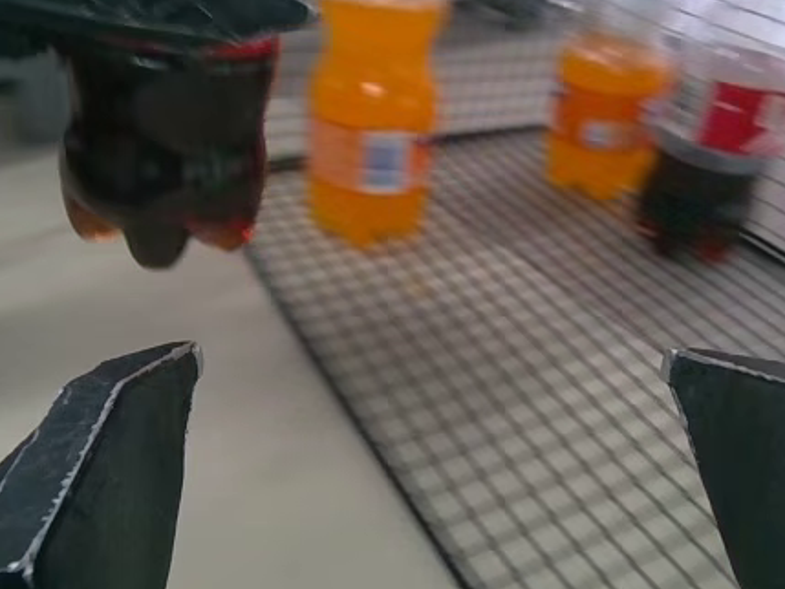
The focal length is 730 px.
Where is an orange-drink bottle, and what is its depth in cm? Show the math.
Location: (372, 85)
Edge pixels: (321, 60), (431, 70)
Apparent span = √((431 - 321)² + (70 - 60)²) = 110 px
Physical span ≈ 5.0 cm
Depth = focal length · physical span / apparent span = 730 · 5.0 / 110 = 33.2 cm
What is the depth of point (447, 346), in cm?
31.0
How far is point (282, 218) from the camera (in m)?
0.382
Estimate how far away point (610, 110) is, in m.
0.390
